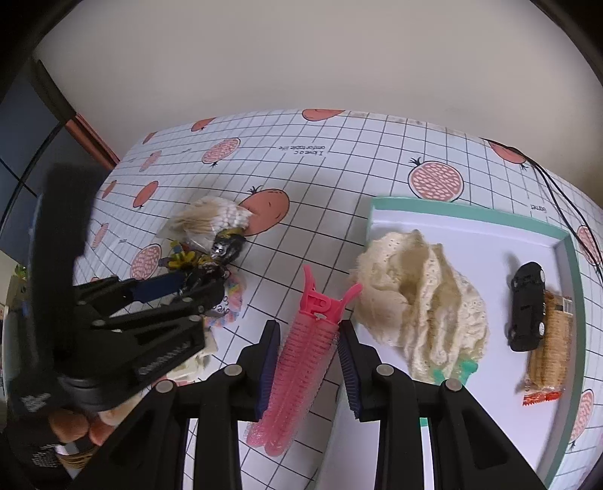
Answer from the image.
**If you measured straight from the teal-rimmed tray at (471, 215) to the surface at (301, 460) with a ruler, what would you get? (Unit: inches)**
about 9.0 inches

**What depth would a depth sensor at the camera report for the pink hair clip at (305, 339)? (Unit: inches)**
about 4.3 inches

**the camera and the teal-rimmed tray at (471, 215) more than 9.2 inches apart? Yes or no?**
no

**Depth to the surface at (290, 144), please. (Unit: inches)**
about 10.4 inches

